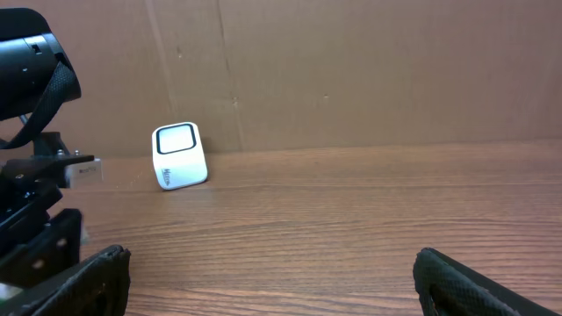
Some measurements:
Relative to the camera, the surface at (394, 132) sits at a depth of 23.4 inches.
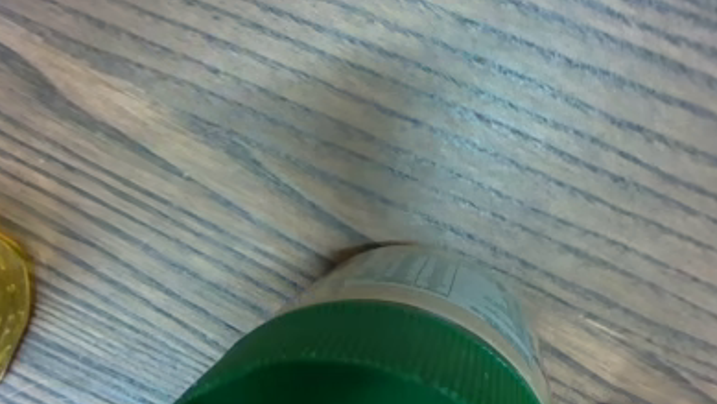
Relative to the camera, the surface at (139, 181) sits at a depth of 6.4 inches.
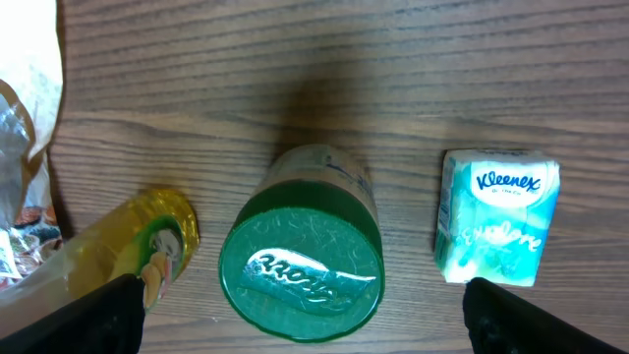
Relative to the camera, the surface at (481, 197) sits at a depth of 6.5 inches.
